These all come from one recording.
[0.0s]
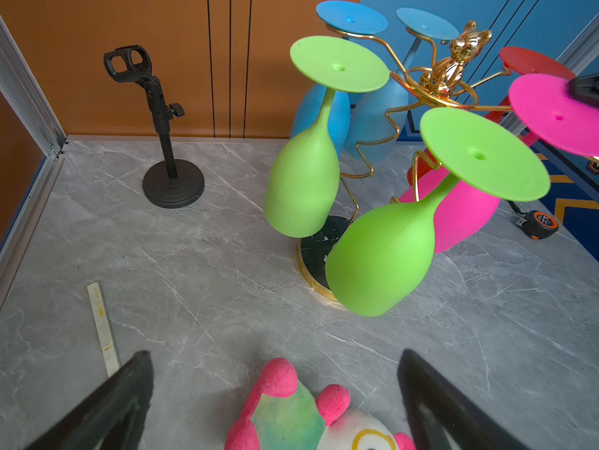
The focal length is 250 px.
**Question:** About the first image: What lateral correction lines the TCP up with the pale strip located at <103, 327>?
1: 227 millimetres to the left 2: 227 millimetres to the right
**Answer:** 1

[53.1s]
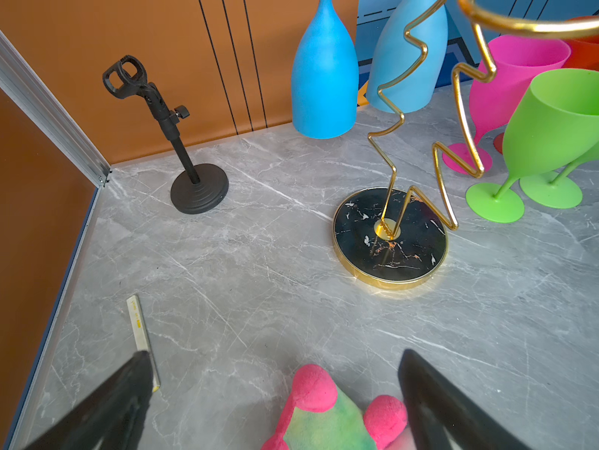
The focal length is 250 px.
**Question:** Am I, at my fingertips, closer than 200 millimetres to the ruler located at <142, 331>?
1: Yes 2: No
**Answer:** 2

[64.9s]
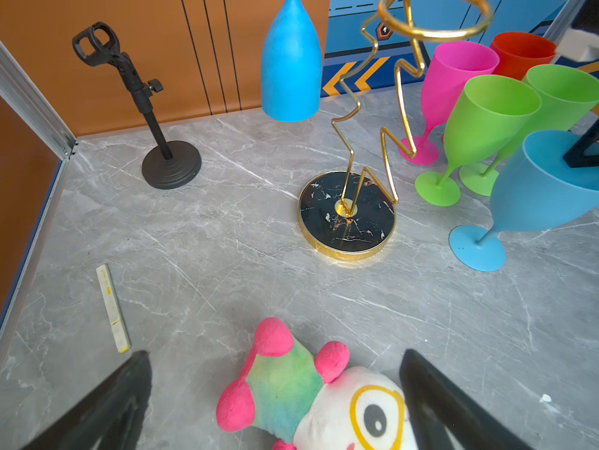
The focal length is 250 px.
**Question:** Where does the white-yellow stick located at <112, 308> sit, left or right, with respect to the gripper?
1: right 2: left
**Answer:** 2

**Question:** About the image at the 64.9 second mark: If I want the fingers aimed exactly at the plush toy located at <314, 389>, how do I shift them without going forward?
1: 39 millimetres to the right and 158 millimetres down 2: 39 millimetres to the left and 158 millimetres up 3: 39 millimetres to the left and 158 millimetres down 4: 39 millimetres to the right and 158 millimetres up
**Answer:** 1

